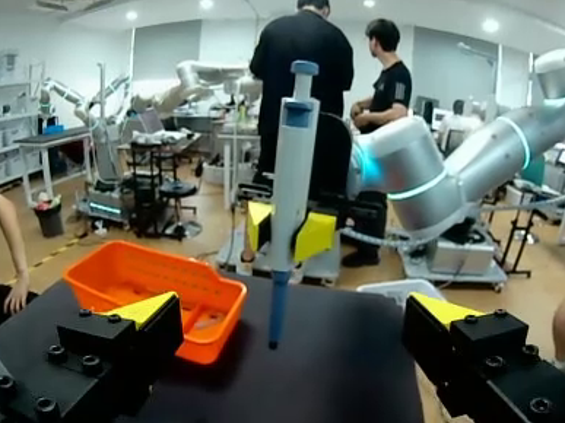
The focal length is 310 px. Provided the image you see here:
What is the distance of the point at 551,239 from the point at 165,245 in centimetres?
388.5

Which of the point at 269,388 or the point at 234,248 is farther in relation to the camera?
the point at 234,248

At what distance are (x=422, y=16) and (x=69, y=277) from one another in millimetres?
4879

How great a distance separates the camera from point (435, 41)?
4076mm

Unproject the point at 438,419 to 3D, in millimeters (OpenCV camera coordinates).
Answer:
(627, 879, 946)

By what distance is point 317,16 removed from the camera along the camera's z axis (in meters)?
1.209

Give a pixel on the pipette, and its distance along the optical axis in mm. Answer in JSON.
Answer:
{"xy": [291, 193], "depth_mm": 201}

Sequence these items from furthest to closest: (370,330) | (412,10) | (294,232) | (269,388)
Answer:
(412,10)
(370,330)
(269,388)
(294,232)

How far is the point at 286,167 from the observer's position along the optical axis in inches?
7.73

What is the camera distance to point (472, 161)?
1.293ft

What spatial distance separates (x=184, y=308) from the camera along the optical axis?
524mm

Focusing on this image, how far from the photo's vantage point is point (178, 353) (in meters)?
0.407

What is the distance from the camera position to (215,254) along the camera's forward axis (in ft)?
7.322

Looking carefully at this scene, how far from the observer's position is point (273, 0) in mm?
3654

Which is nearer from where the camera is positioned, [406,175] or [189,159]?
[406,175]

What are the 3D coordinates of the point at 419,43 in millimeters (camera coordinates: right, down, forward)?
(2249, -2717, 4157)

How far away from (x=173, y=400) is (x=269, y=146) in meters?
1.232

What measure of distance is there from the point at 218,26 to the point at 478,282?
540.7 cm
